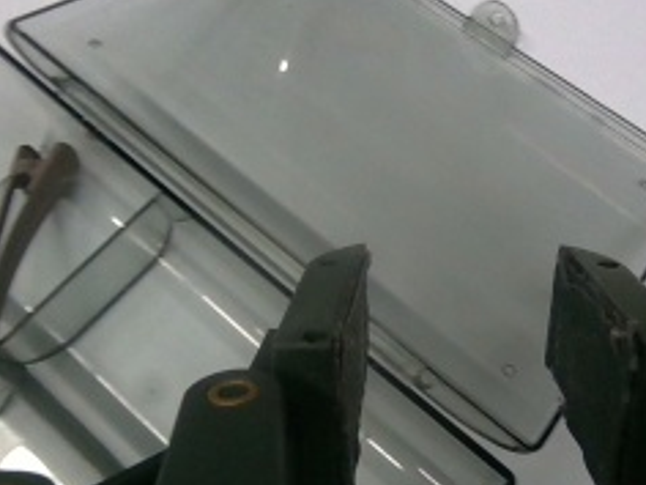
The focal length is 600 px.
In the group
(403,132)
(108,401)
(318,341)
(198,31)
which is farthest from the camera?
(198,31)

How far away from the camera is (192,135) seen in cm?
21.4

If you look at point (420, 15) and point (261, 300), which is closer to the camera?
point (261, 300)

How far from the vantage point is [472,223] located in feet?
0.628

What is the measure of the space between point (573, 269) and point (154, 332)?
0.134 metres

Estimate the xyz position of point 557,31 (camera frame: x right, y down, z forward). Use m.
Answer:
(0.088, -0.079, 0.217)

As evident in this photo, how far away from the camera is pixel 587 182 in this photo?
0.193 meters

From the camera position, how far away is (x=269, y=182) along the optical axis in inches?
8.05

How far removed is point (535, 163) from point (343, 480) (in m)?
0.151

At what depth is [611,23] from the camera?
0.216m

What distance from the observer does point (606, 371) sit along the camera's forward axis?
0.075 meters

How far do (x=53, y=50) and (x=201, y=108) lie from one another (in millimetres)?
61

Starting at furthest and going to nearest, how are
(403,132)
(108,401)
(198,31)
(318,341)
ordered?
(198,31), (403,132), (108,401), (318,341)

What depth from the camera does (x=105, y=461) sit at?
0.174 metres

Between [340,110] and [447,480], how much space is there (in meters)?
0.127

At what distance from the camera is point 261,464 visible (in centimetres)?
5.9

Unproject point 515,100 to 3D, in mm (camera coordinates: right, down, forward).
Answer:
(69, -51, 207)

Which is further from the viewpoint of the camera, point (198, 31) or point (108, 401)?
point (198, 31)

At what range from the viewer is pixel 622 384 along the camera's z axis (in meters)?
0.070

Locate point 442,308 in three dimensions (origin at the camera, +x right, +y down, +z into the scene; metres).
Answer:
(0.037, 0.020, 0.182)

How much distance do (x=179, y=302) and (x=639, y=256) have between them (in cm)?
14.7

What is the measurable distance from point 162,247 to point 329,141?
0.214ft

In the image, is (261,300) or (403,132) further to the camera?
(403,132)
